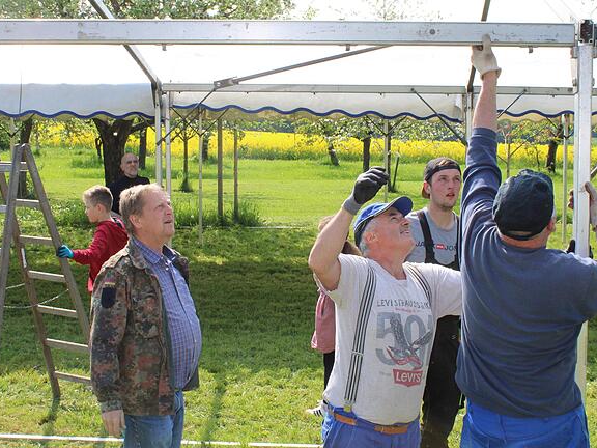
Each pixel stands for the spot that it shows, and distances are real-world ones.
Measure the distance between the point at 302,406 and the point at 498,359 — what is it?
3298mm

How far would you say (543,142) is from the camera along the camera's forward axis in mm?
34939

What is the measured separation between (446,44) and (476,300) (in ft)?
4.64

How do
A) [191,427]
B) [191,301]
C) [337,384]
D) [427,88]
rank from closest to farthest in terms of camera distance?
[337,384], [191,301], [191,427], [427,88]

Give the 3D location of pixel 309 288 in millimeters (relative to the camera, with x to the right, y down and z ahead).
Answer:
(136, 808, 10119)

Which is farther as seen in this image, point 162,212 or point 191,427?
point 191,427

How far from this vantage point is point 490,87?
2.86m

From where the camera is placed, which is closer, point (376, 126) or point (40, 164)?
point (376, 126)

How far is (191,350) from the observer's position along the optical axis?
3.34 meters

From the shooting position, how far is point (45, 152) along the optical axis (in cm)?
3631

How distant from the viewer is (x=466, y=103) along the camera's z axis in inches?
319

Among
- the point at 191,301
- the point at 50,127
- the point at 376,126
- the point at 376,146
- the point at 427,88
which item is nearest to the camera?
the point at 191,301

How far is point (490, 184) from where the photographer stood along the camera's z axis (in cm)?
275

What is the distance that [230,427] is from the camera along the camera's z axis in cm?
531

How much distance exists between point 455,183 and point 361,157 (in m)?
30.5

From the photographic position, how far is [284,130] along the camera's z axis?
4309 cm

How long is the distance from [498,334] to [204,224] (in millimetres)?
13647

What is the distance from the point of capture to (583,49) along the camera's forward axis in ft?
11.6

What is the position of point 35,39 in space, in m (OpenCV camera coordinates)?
(-1.19, -0.84, 3.67)

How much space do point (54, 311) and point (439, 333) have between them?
8.95 ft

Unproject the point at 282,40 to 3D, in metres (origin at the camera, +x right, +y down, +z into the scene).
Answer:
(-0.07, -0.82, 3.63)

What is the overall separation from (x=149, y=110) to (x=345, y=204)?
577 centimetres

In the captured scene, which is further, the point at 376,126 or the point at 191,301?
the point at 376,126
